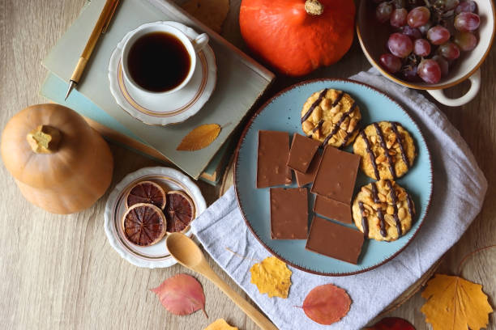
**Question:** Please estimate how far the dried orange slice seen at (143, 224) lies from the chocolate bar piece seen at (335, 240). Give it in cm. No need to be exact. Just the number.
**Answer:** 26

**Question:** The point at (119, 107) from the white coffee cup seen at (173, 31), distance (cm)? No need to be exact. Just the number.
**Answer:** 12

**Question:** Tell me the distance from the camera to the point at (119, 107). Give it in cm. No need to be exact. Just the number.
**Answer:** 87

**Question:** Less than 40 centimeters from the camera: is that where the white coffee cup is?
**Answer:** Nope.

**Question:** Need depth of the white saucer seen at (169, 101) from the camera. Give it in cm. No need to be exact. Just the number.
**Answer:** 84

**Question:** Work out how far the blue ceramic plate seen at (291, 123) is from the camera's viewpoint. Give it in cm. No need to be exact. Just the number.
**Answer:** 90

